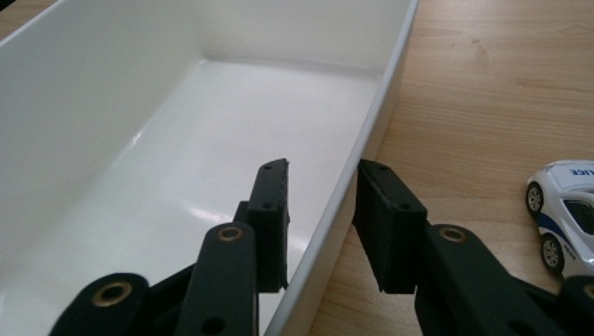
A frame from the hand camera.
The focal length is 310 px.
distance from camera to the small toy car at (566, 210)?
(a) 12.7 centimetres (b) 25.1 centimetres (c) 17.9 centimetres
a

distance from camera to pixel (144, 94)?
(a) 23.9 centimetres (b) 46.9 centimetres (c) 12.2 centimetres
a

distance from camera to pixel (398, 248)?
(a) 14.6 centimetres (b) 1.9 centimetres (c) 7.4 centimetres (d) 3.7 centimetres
c

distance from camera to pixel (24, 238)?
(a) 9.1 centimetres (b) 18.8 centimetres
b

